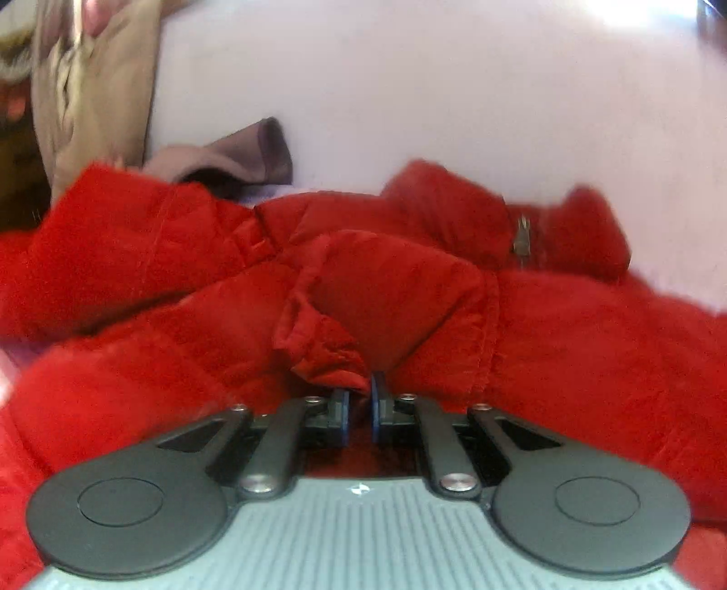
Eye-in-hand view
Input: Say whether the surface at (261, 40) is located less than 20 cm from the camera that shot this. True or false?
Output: False
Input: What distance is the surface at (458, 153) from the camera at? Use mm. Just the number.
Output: 360
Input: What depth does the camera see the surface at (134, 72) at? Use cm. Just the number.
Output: 42
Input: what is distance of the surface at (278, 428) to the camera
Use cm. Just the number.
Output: 8
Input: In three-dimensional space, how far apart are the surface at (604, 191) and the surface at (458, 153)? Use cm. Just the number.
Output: 18
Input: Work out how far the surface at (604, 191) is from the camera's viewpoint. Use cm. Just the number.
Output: 30
